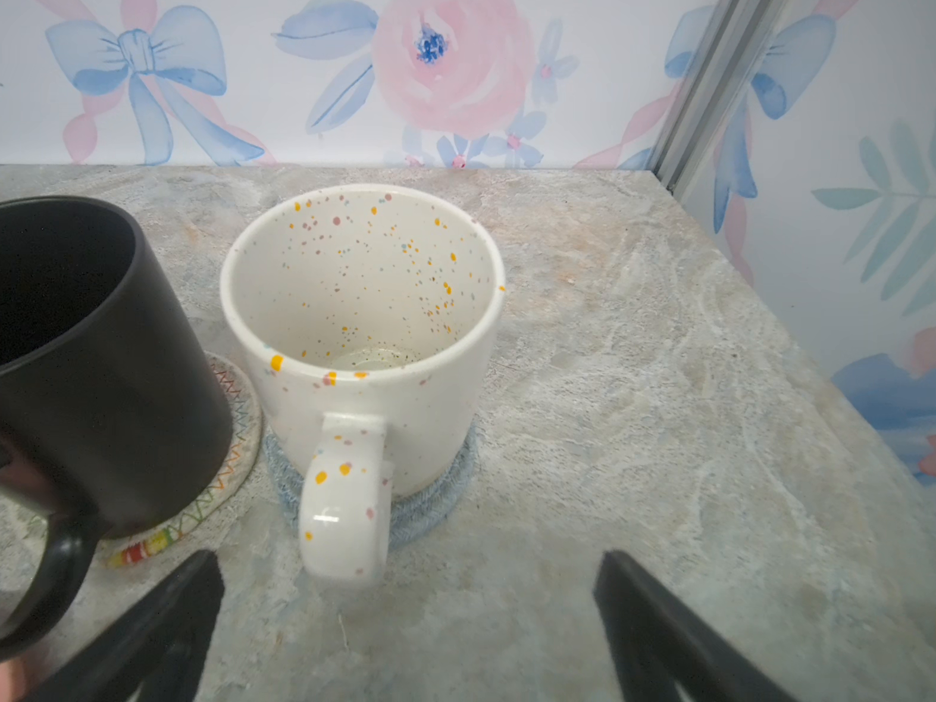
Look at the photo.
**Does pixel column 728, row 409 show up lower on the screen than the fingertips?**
no

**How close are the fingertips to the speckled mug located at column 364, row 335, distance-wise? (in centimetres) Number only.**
12.5

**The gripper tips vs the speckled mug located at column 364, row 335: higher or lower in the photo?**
lower

